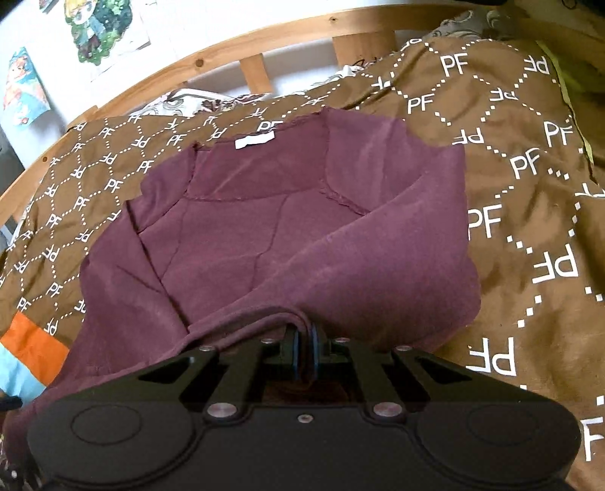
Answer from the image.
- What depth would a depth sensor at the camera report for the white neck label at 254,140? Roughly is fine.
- 33 cm
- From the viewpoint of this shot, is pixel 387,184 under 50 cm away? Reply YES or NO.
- YES
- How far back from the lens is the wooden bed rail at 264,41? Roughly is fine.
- 42 cm
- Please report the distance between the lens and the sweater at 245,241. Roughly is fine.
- 27 cm
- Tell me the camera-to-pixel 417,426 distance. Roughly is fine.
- 5 cm
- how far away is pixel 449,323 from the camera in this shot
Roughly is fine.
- 14 cm
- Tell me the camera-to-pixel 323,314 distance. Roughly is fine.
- 16 cm
